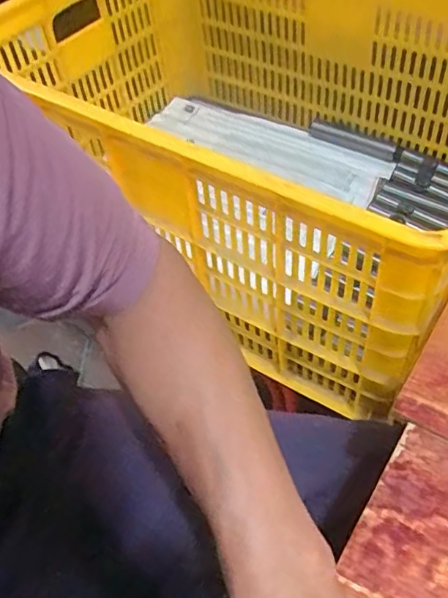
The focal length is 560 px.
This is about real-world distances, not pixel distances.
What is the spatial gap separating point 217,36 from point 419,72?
12.95 inches

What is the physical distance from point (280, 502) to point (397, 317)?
229mm

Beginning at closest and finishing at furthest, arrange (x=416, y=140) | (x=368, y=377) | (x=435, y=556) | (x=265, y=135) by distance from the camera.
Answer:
(x=435, y=556)
(x=368, y=377)
(x=416, y=140)
(x=265, y=135)

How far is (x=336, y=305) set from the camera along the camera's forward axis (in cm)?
51.3

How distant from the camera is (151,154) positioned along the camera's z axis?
1.697 feet

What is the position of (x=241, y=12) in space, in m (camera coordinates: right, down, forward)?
(0.026, -0.414, 0.815)

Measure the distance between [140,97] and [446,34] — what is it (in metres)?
0.453

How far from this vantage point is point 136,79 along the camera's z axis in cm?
85.3

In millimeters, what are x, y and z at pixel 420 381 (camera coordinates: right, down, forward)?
(145, 61, 402)

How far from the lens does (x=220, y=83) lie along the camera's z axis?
942 mm

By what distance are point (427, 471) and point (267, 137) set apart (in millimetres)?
670

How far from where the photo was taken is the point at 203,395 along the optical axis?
1.122 ft

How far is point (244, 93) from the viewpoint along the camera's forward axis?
0.929 m

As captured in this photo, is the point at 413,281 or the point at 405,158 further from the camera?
the point at 405,158

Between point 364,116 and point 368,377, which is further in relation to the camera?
point 364,116

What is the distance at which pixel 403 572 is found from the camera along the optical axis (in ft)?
1.073

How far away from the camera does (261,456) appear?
0.329m

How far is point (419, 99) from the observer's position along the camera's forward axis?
2.450 ft

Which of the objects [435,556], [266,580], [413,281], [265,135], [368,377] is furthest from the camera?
[265,135]

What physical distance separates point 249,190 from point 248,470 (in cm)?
24.4

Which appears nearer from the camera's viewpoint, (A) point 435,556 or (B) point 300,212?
(A) point 435,556

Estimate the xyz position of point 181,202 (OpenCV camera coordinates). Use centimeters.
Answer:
(-4.0, -9.3, 54.5)

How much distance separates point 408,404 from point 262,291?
22.3 cm
